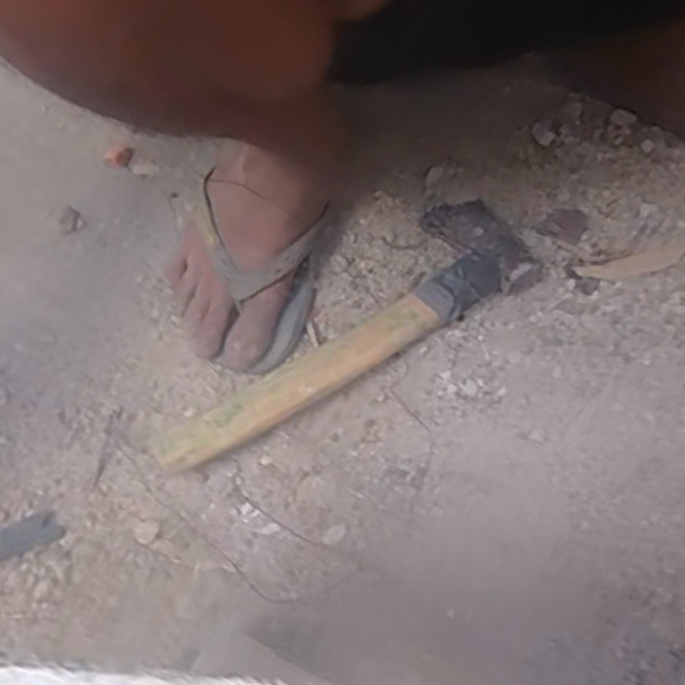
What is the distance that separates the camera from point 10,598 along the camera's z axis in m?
0.504

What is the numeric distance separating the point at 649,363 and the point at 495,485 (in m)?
0.155

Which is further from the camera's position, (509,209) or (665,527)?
(509,209)

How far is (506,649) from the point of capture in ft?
1.556

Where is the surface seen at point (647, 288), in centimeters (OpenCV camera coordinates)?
(24.1, -4.3, 55.9)

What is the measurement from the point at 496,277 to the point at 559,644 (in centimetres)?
26.3

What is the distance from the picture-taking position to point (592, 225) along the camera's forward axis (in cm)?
58.6

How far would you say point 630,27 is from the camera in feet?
1.664

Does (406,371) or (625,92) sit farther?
(625,92)

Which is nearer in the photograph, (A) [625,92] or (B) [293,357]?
(B) [293,357]

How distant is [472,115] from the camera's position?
24.58 inches

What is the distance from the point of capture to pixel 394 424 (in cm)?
52.7

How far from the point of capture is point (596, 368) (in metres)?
0.539

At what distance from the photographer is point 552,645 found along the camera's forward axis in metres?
0.481

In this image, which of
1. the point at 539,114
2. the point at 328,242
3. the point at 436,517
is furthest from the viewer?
the point at 539,114

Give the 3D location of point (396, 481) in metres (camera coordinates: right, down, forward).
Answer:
(0.039, 0.100, 0.515)

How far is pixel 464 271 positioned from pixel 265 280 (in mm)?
148

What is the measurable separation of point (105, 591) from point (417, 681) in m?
0.223

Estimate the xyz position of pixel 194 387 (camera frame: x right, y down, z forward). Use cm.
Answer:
(-11.2, 3.4, 54.3)

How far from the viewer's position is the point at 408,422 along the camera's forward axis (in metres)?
0.525

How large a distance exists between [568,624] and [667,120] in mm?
430

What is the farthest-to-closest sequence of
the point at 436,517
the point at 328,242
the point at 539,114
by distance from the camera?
the point at 539,114
the point at 328,242
the point at 436,517

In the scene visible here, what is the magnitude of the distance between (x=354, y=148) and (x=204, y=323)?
7.67 inches
